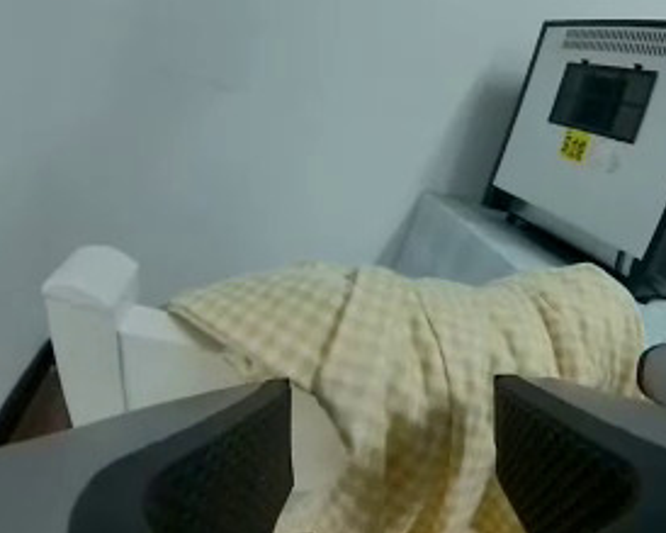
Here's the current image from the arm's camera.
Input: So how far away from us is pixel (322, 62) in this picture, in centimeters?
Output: 73.7 centimeters
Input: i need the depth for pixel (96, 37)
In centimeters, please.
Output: 65.2 centimeters
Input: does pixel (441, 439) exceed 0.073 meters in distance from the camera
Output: yes
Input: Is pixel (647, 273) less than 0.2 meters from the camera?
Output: no
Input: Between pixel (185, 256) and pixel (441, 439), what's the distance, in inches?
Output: 35.5 inches
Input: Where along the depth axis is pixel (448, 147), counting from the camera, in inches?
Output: 33.9 inches
